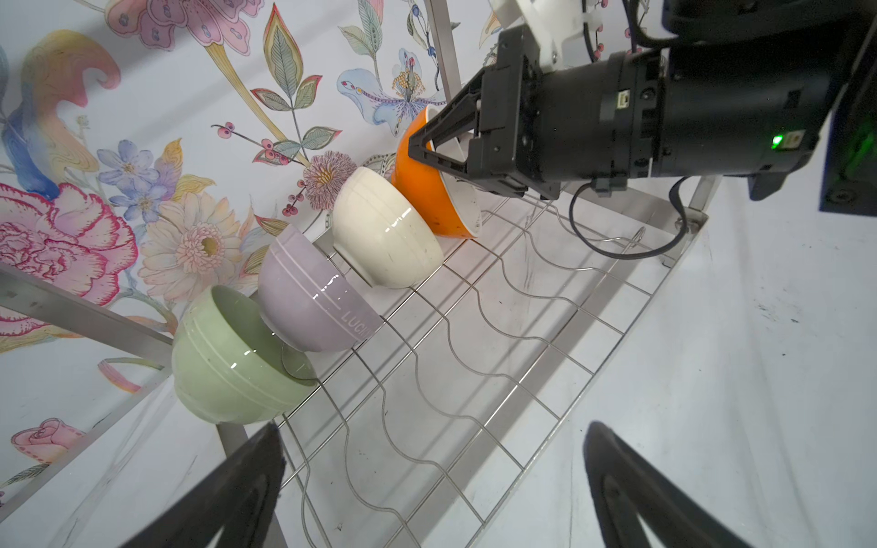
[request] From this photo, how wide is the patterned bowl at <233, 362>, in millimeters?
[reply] About 93 mm across.
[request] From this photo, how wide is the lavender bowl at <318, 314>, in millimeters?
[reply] About 91 mm across.
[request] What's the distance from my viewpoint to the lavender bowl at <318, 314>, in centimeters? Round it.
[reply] Maybe 22 cm.
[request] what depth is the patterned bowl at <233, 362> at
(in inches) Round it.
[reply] Close to 8 in.
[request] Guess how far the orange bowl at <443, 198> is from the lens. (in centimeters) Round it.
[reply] I'd say 25 cm.
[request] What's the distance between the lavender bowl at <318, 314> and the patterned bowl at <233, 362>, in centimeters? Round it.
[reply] My estimate is 6 cm.
